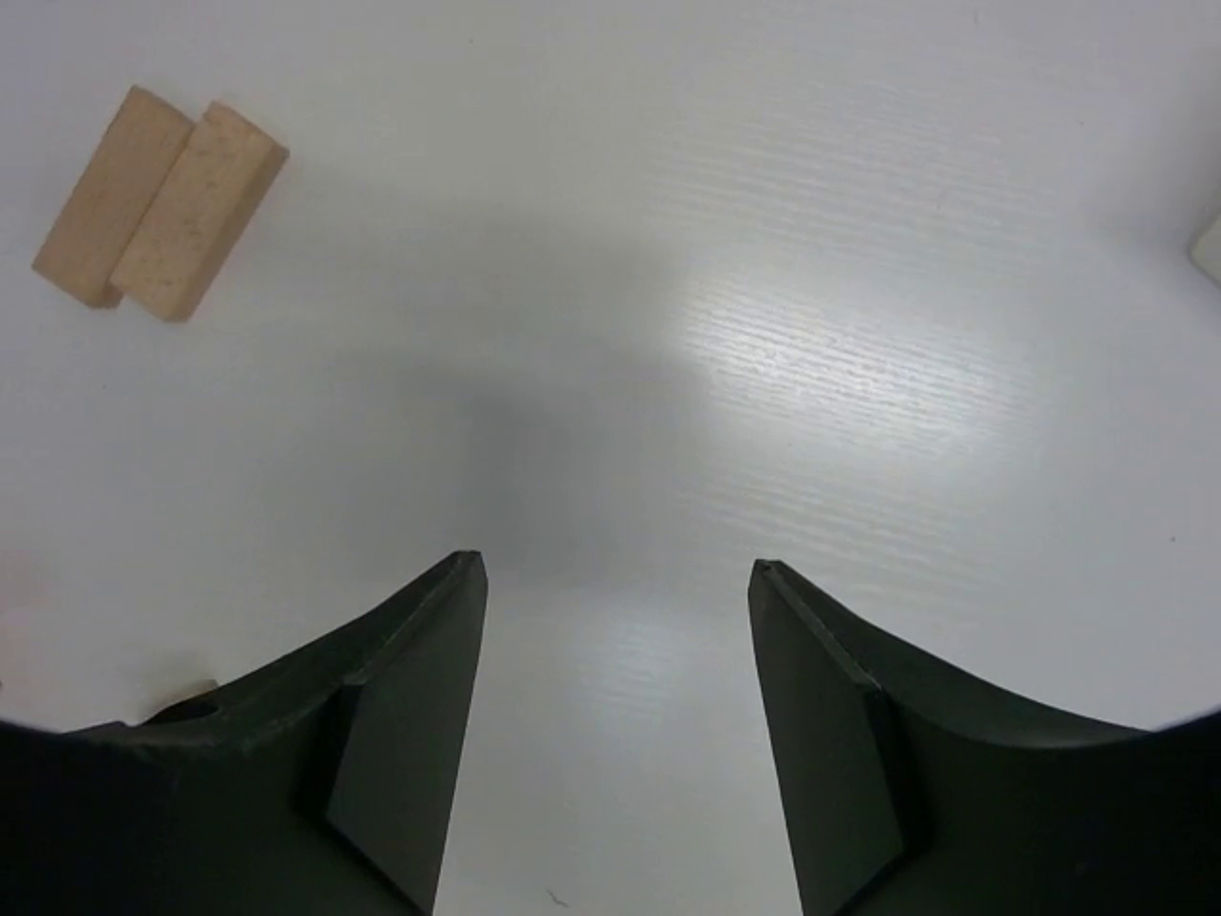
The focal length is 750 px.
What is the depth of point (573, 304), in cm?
27.2
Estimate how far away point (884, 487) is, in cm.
28.0
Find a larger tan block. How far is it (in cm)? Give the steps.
Pixel: (138, 151)
Opposite edges: (69, 292), (172, 107)
Span in the image = √((172 - 69)² + (292 - 107)²) = 212 px
True span ≈ 7.5 cm
Depth = focal length · true span / span in the image = 750 · 7.5 / 212 = 26.5 cm
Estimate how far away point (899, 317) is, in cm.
26.9
